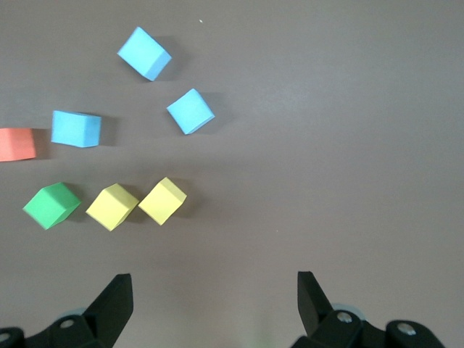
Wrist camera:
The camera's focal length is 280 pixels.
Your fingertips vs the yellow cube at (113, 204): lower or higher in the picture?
lower
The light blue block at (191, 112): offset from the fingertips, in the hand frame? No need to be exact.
6 cm left, then 13 cm up, then 37 cm forward
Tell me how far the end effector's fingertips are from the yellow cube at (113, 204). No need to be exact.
44 cm
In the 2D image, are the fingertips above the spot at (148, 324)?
yes
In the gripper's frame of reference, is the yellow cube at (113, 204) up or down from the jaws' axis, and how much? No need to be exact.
4 cm down
